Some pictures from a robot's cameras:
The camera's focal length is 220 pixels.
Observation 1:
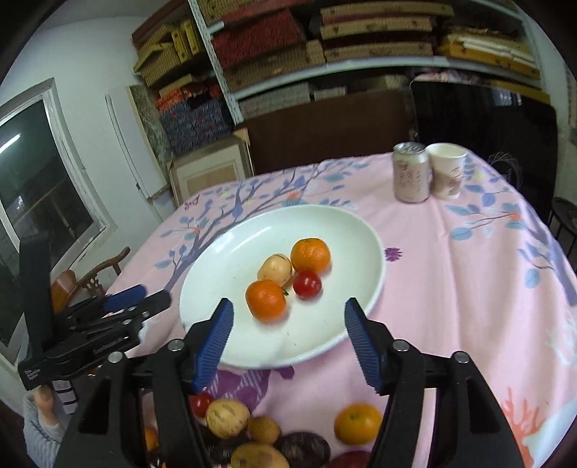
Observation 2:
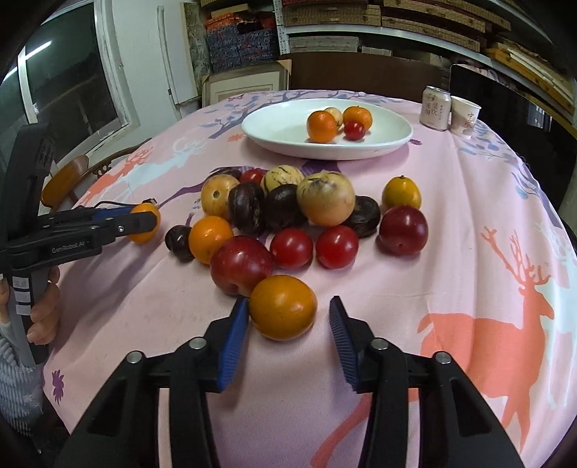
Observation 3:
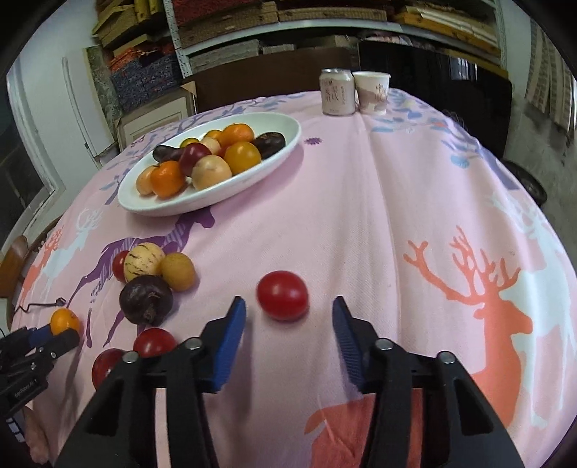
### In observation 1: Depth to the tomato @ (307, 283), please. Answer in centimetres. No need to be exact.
23 cm.

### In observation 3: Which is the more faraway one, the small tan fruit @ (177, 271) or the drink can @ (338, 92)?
The drink can is farther.

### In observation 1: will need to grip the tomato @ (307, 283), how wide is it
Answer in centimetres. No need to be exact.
I'd estimate 3 cm.

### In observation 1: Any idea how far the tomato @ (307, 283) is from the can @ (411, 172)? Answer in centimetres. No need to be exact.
Around 24 cm.

